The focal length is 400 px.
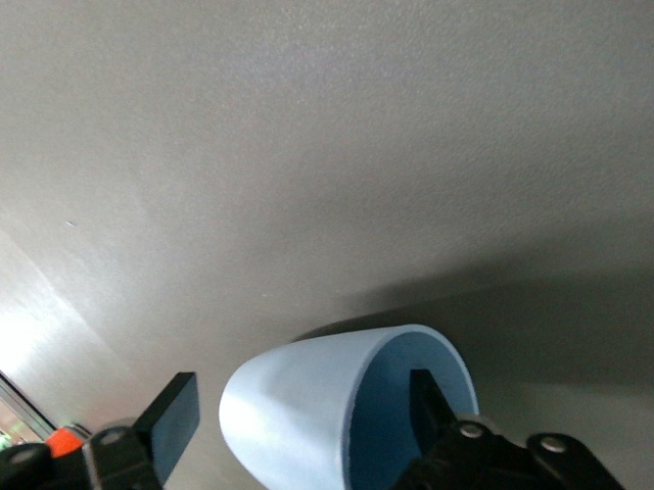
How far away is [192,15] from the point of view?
14.5 centimetres

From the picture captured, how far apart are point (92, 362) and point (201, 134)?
0.418 meters

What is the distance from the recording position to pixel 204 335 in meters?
0.277

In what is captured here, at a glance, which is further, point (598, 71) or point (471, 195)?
point (471, 195)

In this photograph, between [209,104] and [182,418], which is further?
[209,104]

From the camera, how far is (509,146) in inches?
4.47

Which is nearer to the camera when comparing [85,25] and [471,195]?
[471,195]

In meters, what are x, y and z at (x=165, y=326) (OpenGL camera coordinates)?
(-0.127, -0.059, -0.304)

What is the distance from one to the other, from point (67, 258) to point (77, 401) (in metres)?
0.455

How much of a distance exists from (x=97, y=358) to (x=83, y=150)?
309 mm

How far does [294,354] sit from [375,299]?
42 millimetres

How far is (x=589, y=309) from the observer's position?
127 mm

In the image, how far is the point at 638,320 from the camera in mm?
121

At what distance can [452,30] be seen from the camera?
0.106 meters

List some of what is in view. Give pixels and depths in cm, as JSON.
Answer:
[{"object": "cup", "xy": [308, 409], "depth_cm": 13.4}]

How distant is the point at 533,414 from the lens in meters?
0.162

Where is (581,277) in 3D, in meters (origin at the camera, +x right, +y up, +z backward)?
(0.078, -0.009, -0.122)

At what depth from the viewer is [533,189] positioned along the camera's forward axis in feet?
0.382
